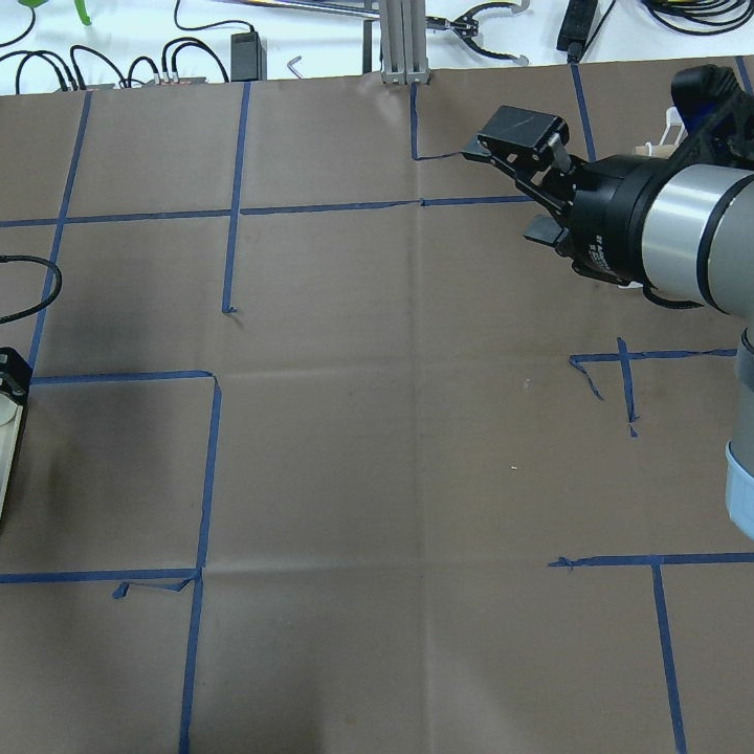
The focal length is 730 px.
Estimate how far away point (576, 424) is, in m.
0.84
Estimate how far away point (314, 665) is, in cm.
75.1
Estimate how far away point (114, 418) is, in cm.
87.8
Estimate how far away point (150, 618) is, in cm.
77.8
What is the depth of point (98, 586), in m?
0.80
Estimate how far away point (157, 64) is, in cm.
118.8
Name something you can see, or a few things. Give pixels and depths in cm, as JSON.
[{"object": "black power adapter", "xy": [248, 50], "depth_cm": 121.6}, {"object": "aluminium frame post", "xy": [404, 61], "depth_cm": 102.9}]
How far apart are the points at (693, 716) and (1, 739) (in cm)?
69.1
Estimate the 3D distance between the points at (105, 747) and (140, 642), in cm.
10.1
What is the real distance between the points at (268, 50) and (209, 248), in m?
0.45
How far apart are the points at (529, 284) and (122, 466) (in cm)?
53.9
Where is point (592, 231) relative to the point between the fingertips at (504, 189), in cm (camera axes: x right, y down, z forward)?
3.6, 5.8, -12.6
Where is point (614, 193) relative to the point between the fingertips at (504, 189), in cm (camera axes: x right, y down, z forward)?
4.5, 3.8, -13.8
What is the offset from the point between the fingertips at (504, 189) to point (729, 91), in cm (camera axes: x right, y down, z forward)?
11.2, -2.1, -14.1
